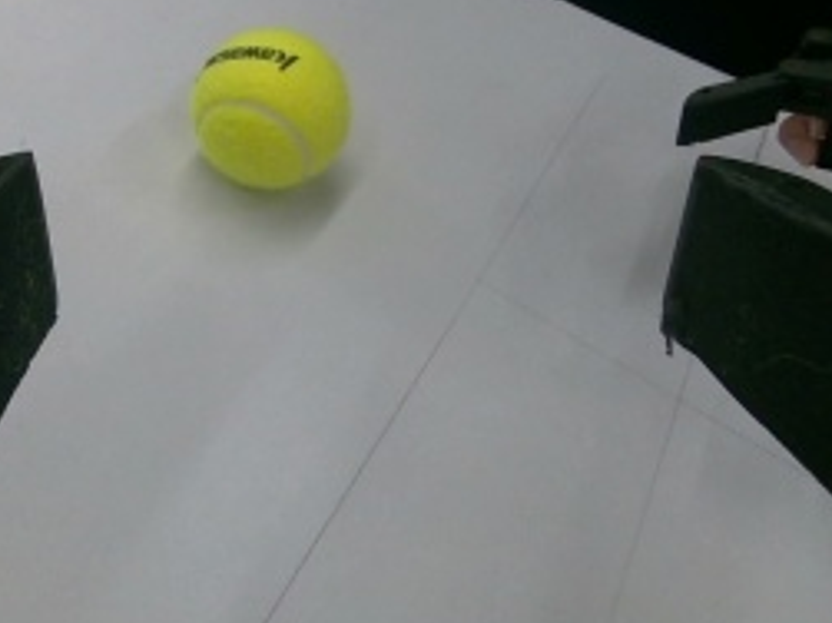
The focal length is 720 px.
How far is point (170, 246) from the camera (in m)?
0.293
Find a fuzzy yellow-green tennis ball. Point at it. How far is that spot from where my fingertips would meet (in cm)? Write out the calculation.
Where the fingertips would meet: pixel (345, 220), depth ≈ 10.8 cm
Fuzzy yellow-green tennis ball: pixel (270, 91), depth ≈ 27.2 cm
Ahead = object depth - fingertip depth = 27.2 - 10.8 = 16.4 cm
Right of the fingertips ≈ -2.1 cm
Down from the fingertips ≈ -5.6 cm
Distance = sqrt(ahead^2 + right^2 + down^2) = sqrt(16.4^2 + (-2.1)^2 + (-5.6)^2) = 17.5 cm
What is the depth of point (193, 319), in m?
0.274
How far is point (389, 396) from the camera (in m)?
0.268
